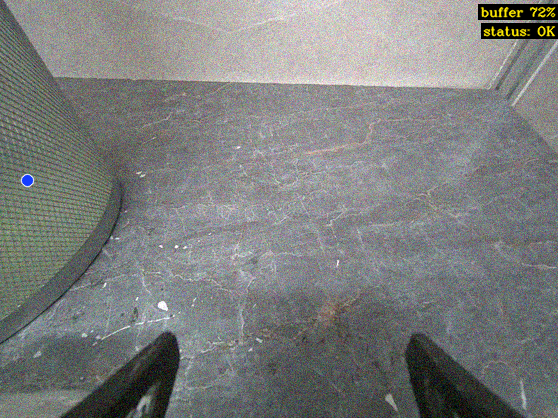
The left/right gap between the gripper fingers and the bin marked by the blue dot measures 17 cm to the left.
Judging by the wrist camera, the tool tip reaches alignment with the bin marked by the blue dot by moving up.
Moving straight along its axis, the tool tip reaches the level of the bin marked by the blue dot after 8 cm.
